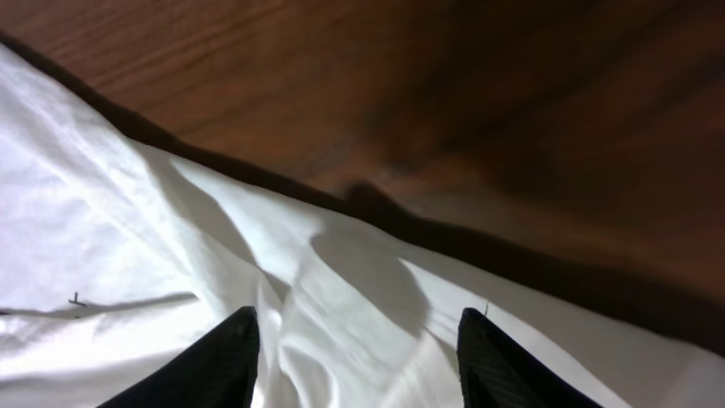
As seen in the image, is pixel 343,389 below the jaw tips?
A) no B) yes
B) yes
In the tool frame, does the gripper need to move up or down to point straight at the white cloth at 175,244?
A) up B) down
B) down
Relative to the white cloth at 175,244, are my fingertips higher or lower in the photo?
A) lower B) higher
A) lower
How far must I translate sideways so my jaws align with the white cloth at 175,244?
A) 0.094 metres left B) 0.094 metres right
A) 0.094 metres left
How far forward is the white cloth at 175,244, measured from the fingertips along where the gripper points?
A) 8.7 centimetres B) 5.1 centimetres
A) 8.7 centimetres
